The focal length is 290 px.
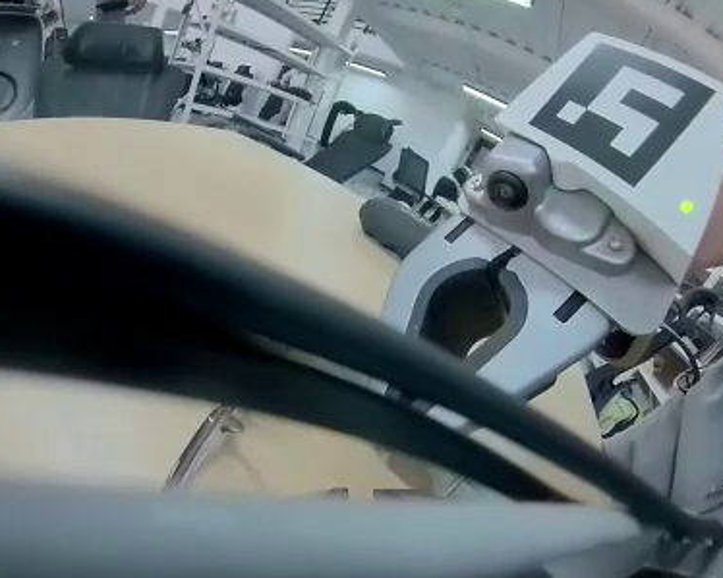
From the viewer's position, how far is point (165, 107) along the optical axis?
0.899m

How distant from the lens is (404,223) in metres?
0.391

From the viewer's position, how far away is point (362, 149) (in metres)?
1.509

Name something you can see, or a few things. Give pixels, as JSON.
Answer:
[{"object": "cable", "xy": [215, 540]}]

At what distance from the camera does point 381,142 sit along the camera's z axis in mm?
1487

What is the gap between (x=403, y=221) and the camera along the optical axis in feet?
1.288

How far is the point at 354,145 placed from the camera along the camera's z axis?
1551 millimetres
